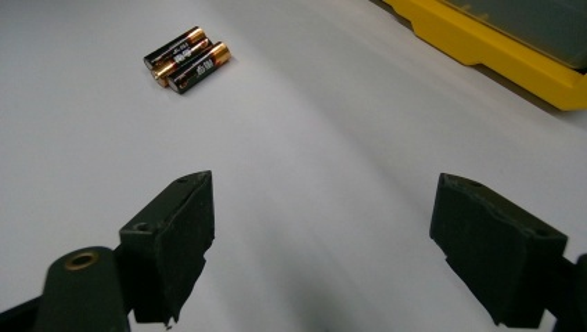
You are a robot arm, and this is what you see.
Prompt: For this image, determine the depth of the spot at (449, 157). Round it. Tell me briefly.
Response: Close to 0.18 m.

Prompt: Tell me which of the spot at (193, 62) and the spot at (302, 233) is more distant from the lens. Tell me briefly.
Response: The spot at (193, 62).

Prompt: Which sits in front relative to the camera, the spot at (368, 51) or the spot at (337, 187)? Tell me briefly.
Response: I'd say the spot at (337, 187).

